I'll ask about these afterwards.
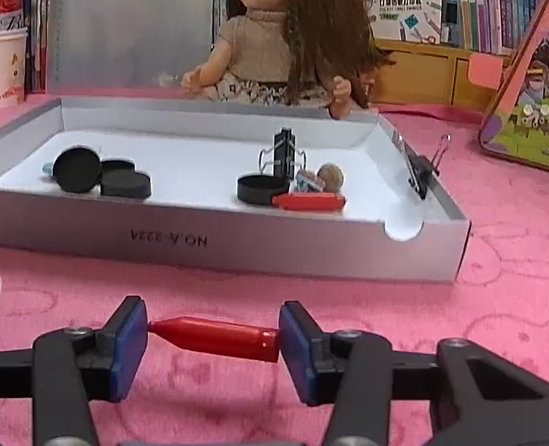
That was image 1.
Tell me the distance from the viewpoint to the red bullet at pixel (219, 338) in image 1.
0.133 m

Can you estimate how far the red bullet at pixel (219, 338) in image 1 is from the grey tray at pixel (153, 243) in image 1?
0.112 m

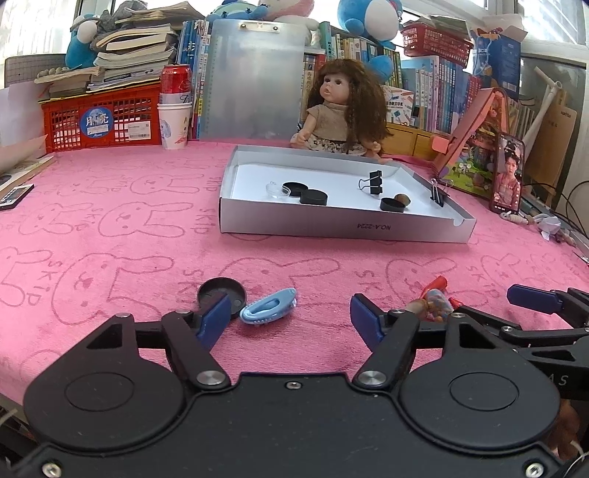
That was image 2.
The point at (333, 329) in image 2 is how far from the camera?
0.174 m

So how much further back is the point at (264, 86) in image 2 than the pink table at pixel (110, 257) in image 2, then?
0.372 m

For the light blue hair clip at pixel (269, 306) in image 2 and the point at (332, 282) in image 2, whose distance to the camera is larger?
The point at (332, 282) in image 2

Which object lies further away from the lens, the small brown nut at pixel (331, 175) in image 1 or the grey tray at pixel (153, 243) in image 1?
The small brown nut

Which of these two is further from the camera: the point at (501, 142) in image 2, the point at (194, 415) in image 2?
The point at (501, 142) in image 2

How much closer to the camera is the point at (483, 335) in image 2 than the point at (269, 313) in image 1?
0.143 m

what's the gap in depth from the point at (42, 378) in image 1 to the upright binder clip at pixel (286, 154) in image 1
0.276 m

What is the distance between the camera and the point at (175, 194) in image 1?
0.323 m

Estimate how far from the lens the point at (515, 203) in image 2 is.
0.427 m

